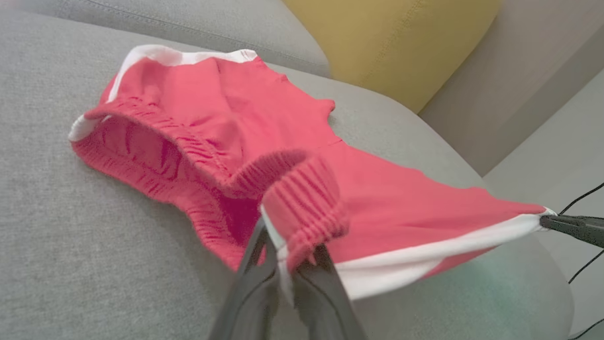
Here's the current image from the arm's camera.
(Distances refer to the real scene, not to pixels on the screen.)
The direct distance between the spot at pixel (x=179, y=205) and the spot at pixel (x=144, y=142) works out to 5.0 cm.
Comparing how far the spot at pixel (x=144, y=142) and the spot at pixel (x=548, y=309) are from the camera, the nearer is the spot at pixel (x=144, y=142).
In this photo, of the spot at pixel (x=174, y=254) and the spot at pixel (x=508, y=295), the more distant one is the spot at pixel (x=508, y=295).
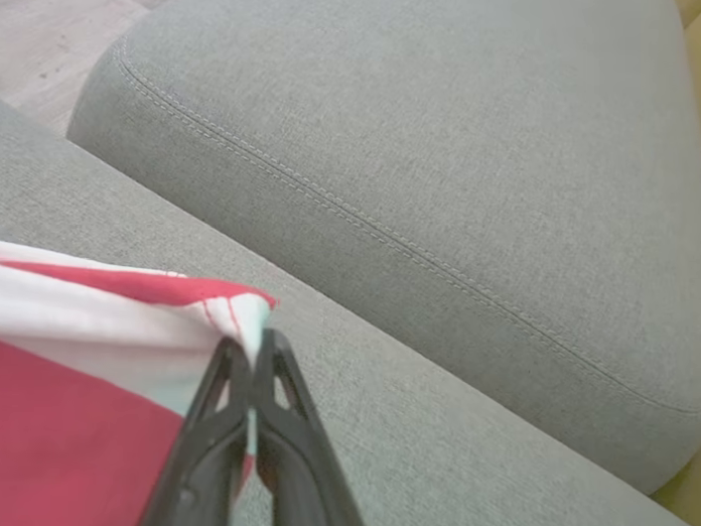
The direct distance between the spot at pixel (x=555, y=183) and the spot at pixel (x=575, y=133) works out to 8.4 cm.
Comparing how far the spot at pixel (x=671, y=165) and the spot at pixel (x=407, y=168) are from the camera, the nearer is the spot at pixel (x=407, y=168).
In this photo, of the spot at pixel (x=628, y=515) and the spot at pixel (x=555, y=183), the more distant one is the spot at pixel (x=555, y=183).
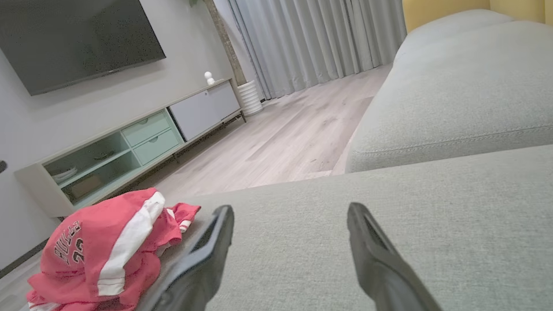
The direct distance between the spot at pixel (x=111, y=54) and the spot at pixel (x=107, y=208) works out to 243.9 cm.
Comparing how far the spot at pixel (x=107, y=208) and the spot at pixel (x=241, y=108) are from the camera, the nearer is the spot at pixel (x=107, y=208).
In this photo, of the spot at pixel (x=206, y=2) and the spot at pixel (x=266, y=247), the more distant one is the spot at pixel (x=206, y=2).
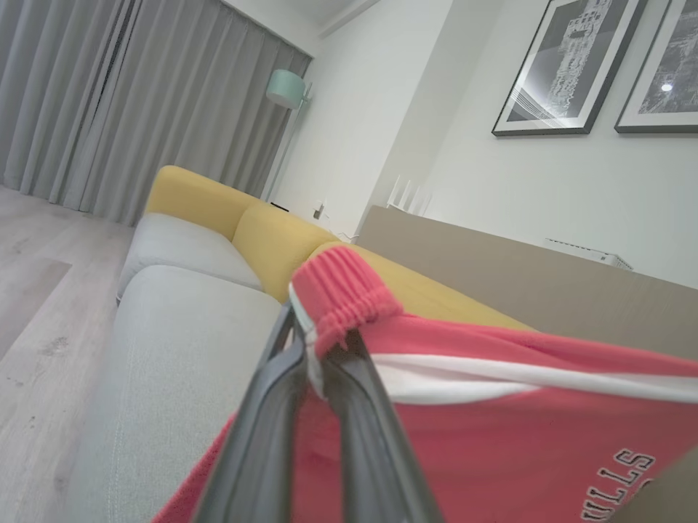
The direct distance between the spot at pixel (x=668, y=269) and the spot at pixel (x=246, y=77) works out to 319.9 cm.
Comparing how far the spot at pixel (x=407, y=237) and the spot at pixel (x=157, y=313) are from the camera, the nearer is the spot at pixel (x=157, y=313).
In this photo, of the spot at pixel (x=390, y=264) and the spot at pixel (x=142, y=184), the more distant one is the spot at pixel (x=142, y=184).
